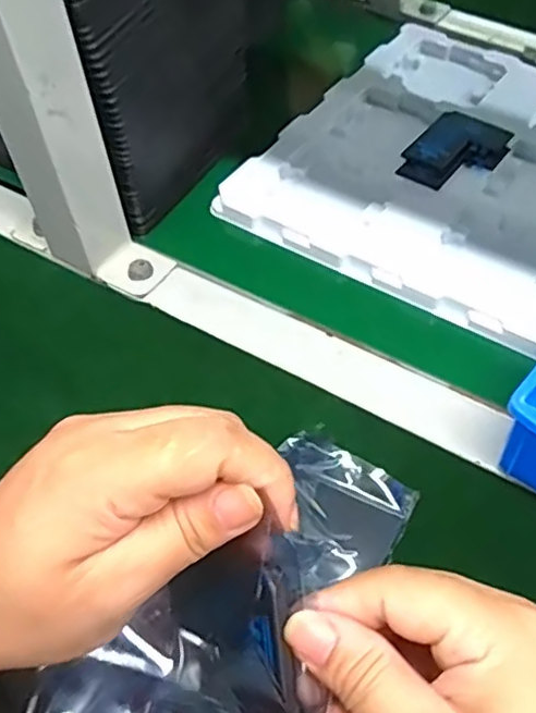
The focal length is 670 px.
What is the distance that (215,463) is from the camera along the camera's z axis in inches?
7.29

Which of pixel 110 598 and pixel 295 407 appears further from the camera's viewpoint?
pixel 295 407

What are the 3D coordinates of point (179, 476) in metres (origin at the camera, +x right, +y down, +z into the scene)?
(-0.024, 0.034, 0.185)

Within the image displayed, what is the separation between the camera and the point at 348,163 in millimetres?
558

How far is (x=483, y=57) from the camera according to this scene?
25.70 inches

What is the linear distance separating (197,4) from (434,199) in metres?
0.21

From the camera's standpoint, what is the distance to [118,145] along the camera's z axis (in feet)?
1.49

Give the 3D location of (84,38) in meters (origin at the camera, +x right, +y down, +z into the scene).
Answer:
(-0.097, -0.169, 0.404)

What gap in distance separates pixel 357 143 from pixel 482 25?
0.25 meters

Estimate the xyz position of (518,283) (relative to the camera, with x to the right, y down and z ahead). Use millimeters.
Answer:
(175, -49, 460)

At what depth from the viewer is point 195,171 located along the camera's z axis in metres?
0.55

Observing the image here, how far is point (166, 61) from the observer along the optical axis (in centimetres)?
46.5

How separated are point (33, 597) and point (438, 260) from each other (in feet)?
1.23

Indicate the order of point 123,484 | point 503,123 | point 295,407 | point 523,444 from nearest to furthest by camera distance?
point 123,484 → point 523,444 → point 295,407 → point 503,123

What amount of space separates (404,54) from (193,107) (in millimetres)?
254

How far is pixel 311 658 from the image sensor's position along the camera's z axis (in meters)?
0.18

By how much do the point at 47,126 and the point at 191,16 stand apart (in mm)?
139

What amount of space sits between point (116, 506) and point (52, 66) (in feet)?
0.96

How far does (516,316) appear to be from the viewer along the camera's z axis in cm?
43.5

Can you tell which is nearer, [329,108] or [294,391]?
[294,391]

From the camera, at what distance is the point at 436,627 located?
0.17m

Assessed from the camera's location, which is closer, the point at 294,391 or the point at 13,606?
the point at 13,606

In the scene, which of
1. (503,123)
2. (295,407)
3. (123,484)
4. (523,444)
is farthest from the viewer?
(503,123)
